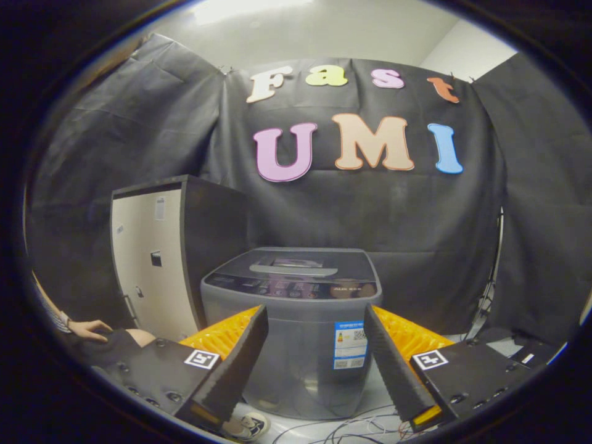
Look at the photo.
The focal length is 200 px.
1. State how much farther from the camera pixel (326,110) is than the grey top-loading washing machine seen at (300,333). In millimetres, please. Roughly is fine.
467 millimeters
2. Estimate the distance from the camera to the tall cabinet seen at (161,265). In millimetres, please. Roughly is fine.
382 millimeters
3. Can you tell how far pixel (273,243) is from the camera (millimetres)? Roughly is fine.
852 millimeters
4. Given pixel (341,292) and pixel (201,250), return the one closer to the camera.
pixel (341,292)
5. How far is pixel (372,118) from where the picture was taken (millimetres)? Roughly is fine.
709 millimeters
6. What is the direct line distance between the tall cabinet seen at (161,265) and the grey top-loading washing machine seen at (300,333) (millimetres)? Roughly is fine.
346 millimeters
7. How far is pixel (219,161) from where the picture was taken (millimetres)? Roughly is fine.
893 millimeters
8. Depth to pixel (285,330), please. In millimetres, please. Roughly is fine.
304 millimeters
